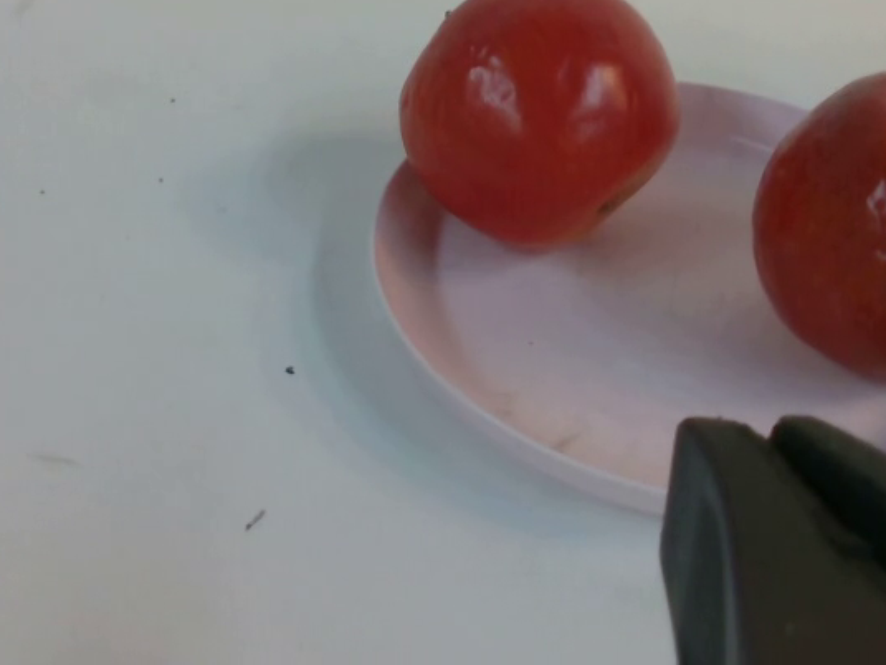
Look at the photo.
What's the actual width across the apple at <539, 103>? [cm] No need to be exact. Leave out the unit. 8
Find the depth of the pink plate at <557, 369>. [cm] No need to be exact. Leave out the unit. 29
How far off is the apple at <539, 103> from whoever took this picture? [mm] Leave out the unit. 273
